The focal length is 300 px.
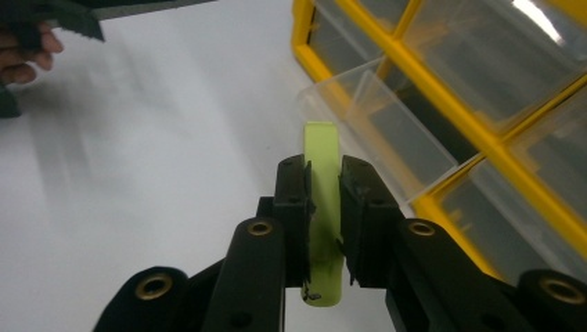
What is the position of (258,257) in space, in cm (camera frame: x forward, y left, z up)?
(6.1, 0.7, -1.9)

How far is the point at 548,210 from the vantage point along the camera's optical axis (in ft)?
0.665

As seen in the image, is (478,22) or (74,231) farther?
(74,231)

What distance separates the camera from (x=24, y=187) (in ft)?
0.896

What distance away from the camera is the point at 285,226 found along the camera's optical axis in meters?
0.075

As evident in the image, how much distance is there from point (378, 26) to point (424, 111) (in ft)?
0.286

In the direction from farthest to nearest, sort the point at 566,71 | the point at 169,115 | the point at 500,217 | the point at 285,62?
the point at 285,62 → the point at 169,115 → the point at 500,217 → the point at 566,71

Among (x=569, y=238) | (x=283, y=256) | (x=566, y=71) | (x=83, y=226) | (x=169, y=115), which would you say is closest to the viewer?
(x=283, y=256)

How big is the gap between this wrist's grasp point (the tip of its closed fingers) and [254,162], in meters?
0.214

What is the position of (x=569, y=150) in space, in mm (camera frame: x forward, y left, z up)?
(184, -171, 10)

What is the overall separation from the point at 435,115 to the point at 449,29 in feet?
0.231

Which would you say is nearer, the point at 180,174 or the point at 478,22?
the point at 478,22

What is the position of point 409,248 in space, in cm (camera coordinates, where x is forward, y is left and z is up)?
(6.4, -2.5, -1.8)

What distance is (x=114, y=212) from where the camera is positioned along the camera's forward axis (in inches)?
10.77

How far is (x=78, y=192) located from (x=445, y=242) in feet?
1.031

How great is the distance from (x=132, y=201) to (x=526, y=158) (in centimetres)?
32.4

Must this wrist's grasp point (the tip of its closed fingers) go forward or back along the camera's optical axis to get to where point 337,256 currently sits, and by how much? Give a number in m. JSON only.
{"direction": "back", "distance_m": 0.024}

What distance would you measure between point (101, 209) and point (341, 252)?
264mm

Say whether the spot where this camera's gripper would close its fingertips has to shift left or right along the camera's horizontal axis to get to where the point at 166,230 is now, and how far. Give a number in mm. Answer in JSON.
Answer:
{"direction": "left", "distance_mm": 123}

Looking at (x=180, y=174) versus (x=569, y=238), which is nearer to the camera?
(x=569, y=238)

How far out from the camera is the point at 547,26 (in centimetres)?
16.8

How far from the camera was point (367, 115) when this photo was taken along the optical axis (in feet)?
0.983

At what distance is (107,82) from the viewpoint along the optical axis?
343 mm

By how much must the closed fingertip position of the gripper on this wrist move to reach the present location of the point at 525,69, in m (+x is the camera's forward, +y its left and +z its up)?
(0.075, -0.137, 0.067)

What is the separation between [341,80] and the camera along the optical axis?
0.852 feet

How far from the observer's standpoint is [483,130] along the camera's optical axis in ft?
0.741

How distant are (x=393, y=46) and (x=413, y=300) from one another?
24.8cm
